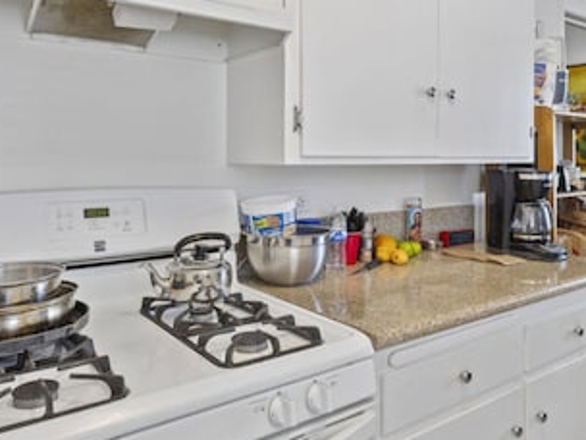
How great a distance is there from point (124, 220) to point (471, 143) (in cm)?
116

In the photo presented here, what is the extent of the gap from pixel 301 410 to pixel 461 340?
507mm

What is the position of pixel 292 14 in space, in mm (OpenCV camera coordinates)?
(0, -539, 1359)

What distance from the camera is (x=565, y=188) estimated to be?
8.46 feet

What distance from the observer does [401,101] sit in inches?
63.6

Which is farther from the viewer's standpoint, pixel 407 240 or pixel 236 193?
pixel 407 240

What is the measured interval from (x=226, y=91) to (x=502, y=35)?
1.04 meters

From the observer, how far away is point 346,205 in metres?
1.94

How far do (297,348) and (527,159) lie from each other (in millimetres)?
1431

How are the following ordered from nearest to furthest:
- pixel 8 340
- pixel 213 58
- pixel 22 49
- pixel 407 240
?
pixel 8 340
pixel 22 49
pixel 213 58
pixel 407 240

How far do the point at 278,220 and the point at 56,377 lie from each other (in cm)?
78

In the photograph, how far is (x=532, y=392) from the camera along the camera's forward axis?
149 centimetres

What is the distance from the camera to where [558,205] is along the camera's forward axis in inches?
108

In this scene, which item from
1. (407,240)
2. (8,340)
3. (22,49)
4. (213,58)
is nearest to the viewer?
(8,340)

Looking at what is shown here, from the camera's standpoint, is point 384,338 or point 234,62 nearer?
point 384,338

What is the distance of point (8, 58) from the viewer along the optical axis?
4.34ft

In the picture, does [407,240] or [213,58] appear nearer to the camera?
[213,58]

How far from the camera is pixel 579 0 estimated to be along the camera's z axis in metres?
2.75

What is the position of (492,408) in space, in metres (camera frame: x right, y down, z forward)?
(0.51, 0.47, 1.39)

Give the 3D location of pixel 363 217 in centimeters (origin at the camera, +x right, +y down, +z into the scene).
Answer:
(25, -2, 186)

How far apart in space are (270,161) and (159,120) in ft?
1.13

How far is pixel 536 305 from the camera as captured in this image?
4.86 ft

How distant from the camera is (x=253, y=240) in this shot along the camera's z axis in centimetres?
152
